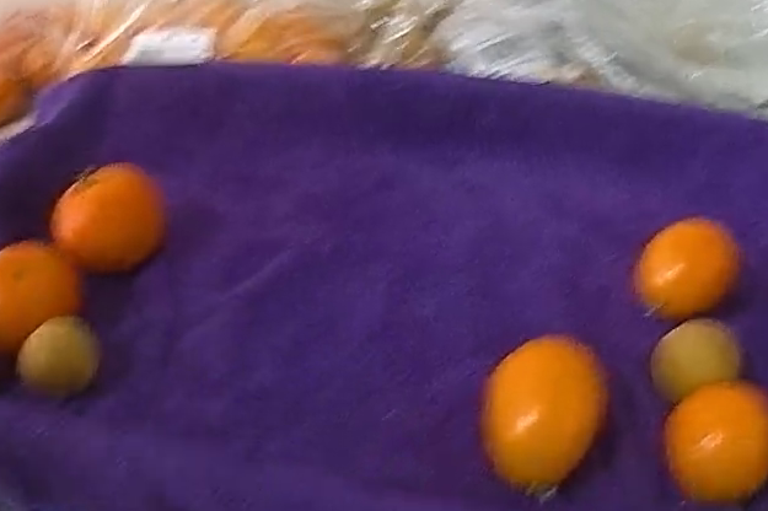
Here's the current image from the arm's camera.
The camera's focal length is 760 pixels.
To push the oval orange citrus off the nearer of the photo's left and right edges, which side of it do I poke, left or right? -> left
Pushing it away from the image centre, which direction does the oval orange citrus go: right or left? -> right
